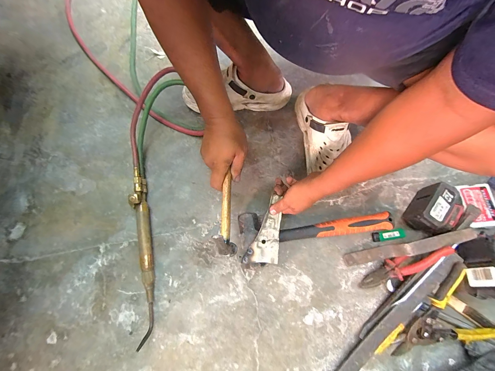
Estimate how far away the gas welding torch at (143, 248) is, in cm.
53.8
